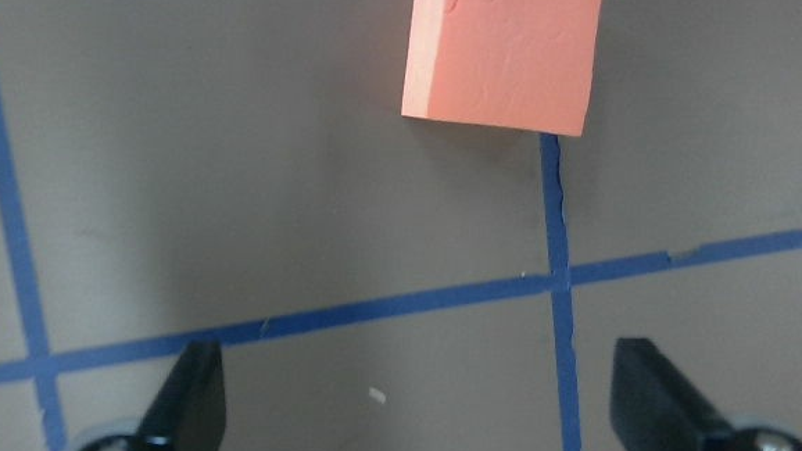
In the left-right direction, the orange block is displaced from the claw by 3.5 centimeters to the right.
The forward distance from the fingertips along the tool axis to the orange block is 9.3 centimeters.
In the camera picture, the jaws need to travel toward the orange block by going up.
